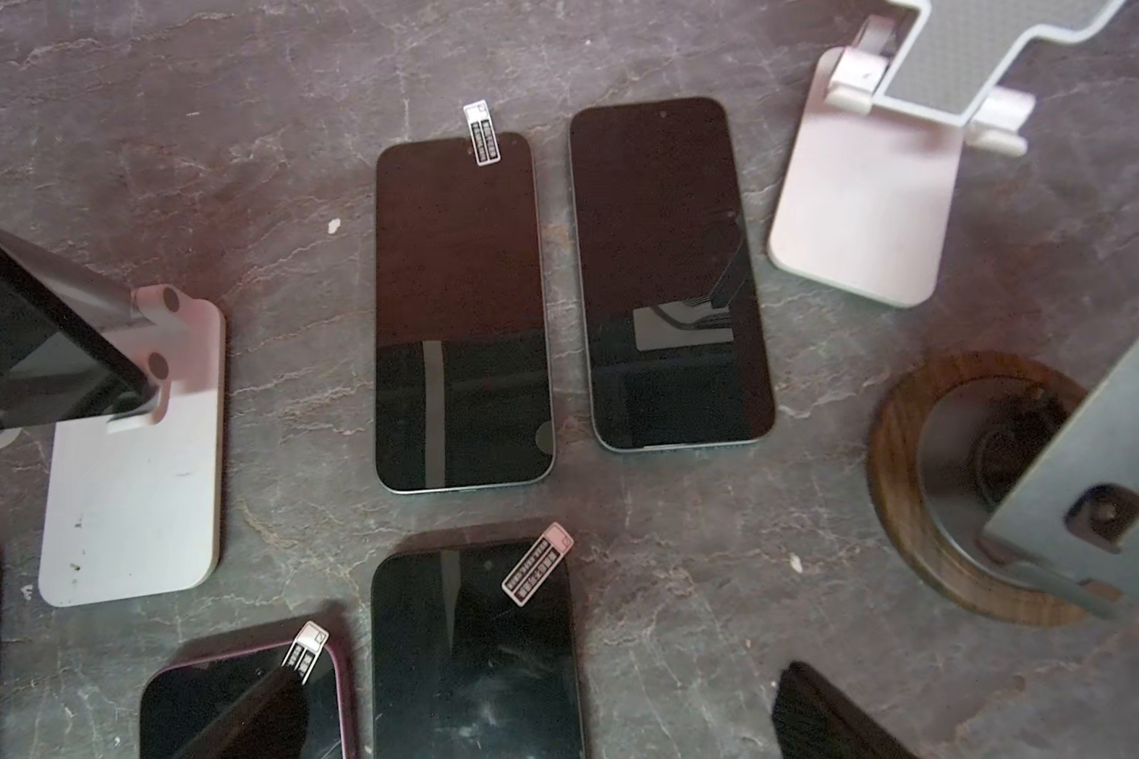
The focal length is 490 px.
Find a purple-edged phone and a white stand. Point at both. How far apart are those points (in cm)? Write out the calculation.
Purple-edged phone: pixel (201, 684), depth ~ 17.0 cm
White stand: pixel (129, 540), depth ~ 18.4 cm
Offset in the image plane ~ 5.7 cm
Depth offset = 18.4 - 17.0 = 1.4 cm
Total distance = sqrt(offset in the image plane**2 + depth offset**2) = sqrt(5.7**2 + 1.4**2) = 5.9 cm
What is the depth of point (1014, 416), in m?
0.176
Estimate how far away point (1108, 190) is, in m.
0.209
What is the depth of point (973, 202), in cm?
21.1
